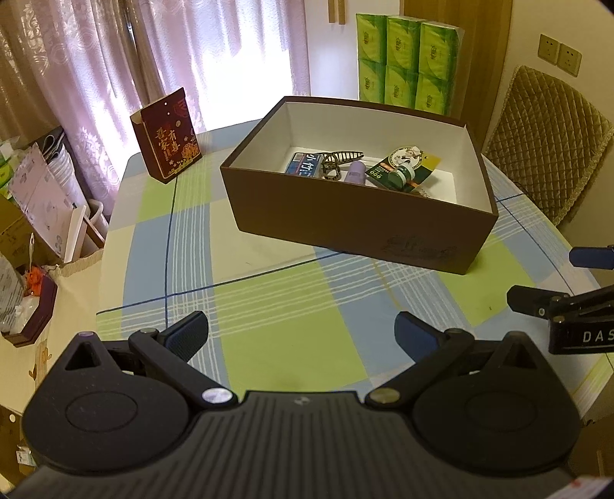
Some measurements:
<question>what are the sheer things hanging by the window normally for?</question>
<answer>they're curtains, used to soften the light and give some privacy.</answer>
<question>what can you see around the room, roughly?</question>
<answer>a table, curtains, a big open box, green packages, a chair and some clutter</answer>
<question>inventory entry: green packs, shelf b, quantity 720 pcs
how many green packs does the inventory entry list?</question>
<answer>720 pcs</answer>
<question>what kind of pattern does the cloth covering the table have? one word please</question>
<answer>plaid</answer>
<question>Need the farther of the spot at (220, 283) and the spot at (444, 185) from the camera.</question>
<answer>The spot at (444, 185)</answer>
